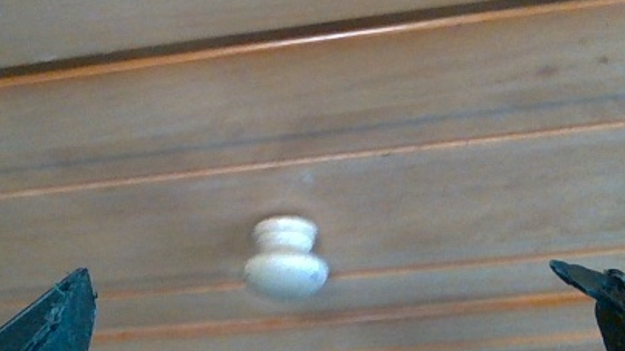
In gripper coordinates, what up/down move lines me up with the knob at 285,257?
Down by 44 mm
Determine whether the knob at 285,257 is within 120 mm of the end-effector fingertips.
Yes
